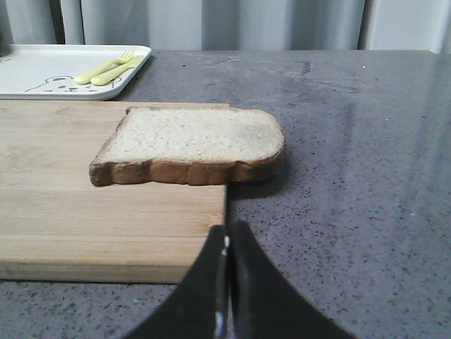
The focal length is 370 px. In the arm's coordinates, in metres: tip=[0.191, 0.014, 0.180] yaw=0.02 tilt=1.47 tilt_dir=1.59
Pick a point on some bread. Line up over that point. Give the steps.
Bread: pixel (191, 145)
Going straight down, the gripper lands: below the image
Gap right in the image ≈ -0.031 m
Gap up in the image ≈ 0.161 m
Image right, in the arm's axes = (cos(yaw), sin(yaw)) = (cos(0.02), sin(0.02)) = (1.000, 0.020)
Image up, in the arm's axes = (-sin(yaw), cos(yaw)) = (-0.020, 1.000)
Move = gap right × image right + gap up × image up = -0.031 × (1.000, 0.020) + 0.161 × (-0.020, 1.000) = (-0.034, 0.160) m
Goal = tip + move = (0.191, 0.014) + (-0.034, 0.160) = (0.157, 0.174) m
Length of the move = √((-0.034)² + 0.160²) = 0.164 m
Lined up before moving (within 0.02 m)? 0.164 ≥ 0.02, so no
